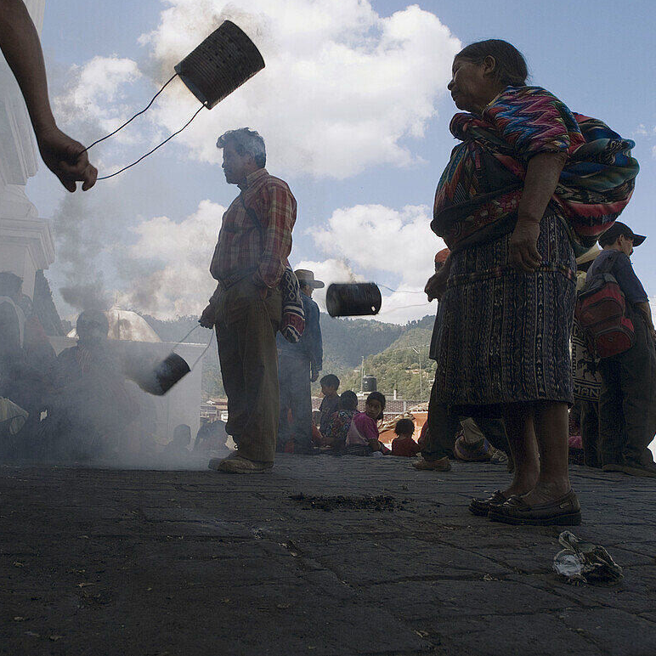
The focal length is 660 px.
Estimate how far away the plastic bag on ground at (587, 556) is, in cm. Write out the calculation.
Opposite edges: (558, 551), (620, 579)
Actual size ≈ 15.7 cm
Apparent size = sqrt((620 - 558)^2 + (579 - 551)^2) = 68 px
Distance = focal length * actual size / apparent size = 660 * 15.7 / 68 = 152.4 cm
